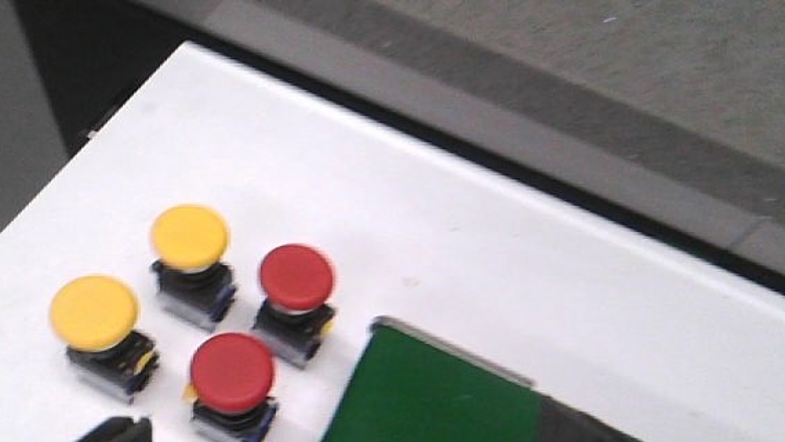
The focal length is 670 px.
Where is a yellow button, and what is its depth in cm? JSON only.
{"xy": [93, 311], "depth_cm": 30.4}
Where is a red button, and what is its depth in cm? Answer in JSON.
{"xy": [231, 366], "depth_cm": 29.8}
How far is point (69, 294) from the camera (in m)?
0.31
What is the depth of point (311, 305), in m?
0.32
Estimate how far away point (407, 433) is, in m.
0.30
